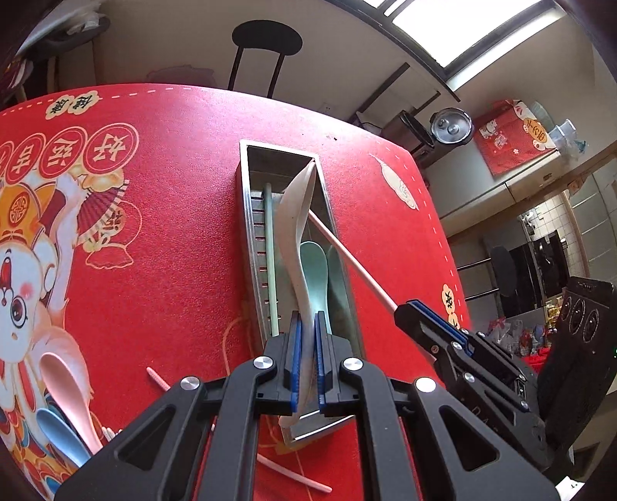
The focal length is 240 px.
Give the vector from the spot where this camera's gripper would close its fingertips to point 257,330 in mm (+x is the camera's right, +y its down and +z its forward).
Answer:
(-43, 30, 68)

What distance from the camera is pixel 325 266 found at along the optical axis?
23.8 cm

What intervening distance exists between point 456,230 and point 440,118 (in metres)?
1.009

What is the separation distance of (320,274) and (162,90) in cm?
33.5

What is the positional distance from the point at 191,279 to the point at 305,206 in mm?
128

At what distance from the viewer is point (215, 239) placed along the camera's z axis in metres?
0.212

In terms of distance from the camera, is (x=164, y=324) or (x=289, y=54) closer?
(x=164, y=324)

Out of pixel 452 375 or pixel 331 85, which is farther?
pixel 331 85

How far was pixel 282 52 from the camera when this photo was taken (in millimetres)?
569

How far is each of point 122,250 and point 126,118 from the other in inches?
7.06

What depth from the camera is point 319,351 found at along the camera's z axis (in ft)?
0.289

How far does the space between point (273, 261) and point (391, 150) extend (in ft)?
1.333

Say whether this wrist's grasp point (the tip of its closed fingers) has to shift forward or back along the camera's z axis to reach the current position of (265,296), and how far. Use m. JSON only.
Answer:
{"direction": "forward", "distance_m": 0.086}

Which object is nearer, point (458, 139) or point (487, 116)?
point (458, 139)

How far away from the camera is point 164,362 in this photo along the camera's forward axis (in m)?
0.152

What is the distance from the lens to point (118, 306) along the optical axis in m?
0.146

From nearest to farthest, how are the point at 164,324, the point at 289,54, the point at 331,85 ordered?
the point at 164,324 < the point at 289,54 < the point at 331,85

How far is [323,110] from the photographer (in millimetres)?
1141

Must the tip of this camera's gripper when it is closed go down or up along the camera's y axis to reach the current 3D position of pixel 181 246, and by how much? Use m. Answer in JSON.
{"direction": "up", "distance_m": 0.044}

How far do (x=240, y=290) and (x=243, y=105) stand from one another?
0.894ft

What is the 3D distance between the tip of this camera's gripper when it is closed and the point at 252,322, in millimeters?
90

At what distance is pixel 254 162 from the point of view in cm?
24.2

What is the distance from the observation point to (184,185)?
211 mm

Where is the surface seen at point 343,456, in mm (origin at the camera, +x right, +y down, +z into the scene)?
(41, 220, 190)

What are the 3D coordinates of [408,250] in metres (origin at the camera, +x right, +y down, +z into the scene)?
(0.166, -0.010, 0.362)

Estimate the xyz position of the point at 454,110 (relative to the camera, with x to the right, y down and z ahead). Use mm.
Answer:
(855, -849, 985)

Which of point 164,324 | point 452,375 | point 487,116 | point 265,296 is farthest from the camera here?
point 487,116
